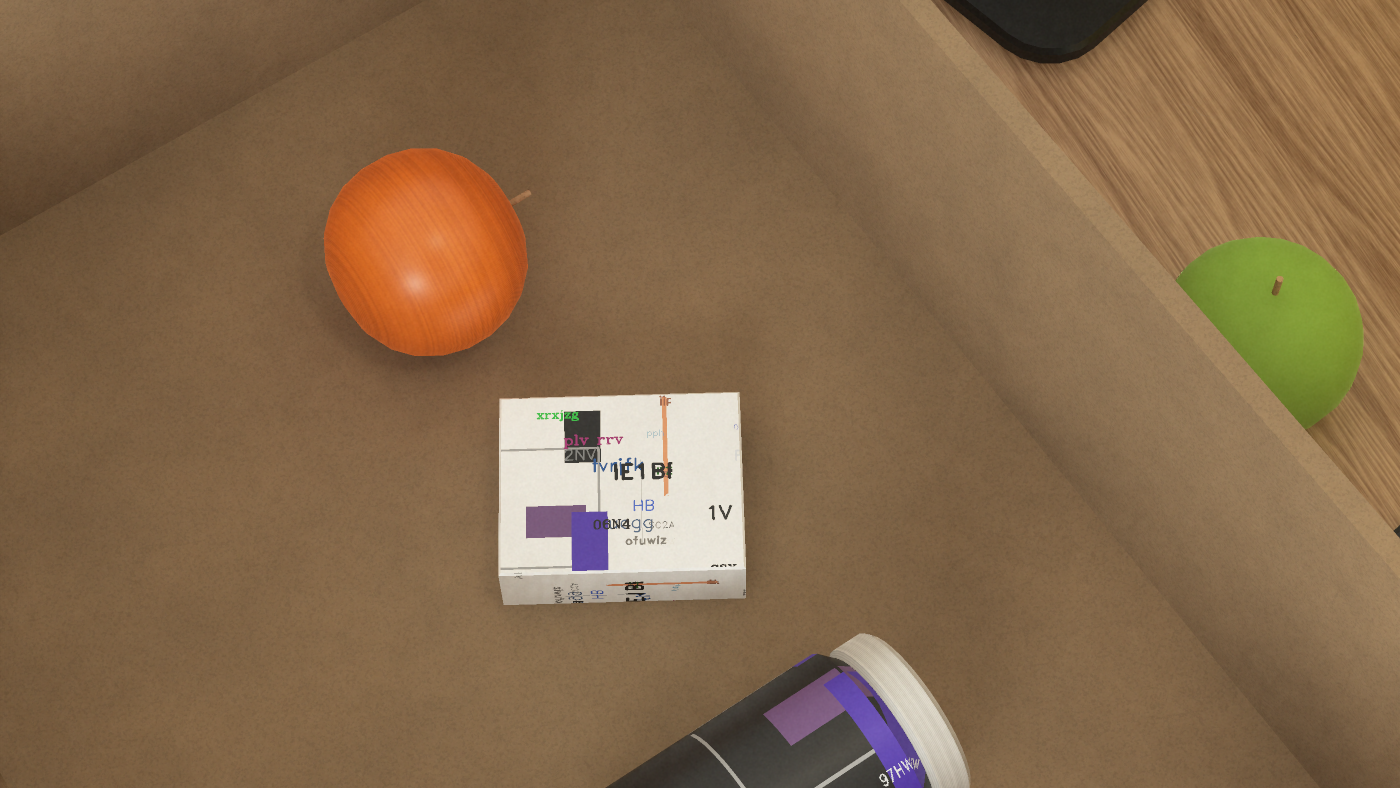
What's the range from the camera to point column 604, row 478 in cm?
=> 104.1cm.
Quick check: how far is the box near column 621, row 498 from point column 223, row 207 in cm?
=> 21.3cm.
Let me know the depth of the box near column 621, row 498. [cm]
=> 103.8cm.
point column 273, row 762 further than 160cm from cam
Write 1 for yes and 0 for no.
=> 0
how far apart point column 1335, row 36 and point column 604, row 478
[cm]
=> 36.3cm.
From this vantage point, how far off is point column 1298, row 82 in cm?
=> 115.5cm.
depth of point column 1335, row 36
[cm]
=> 116.5cm.
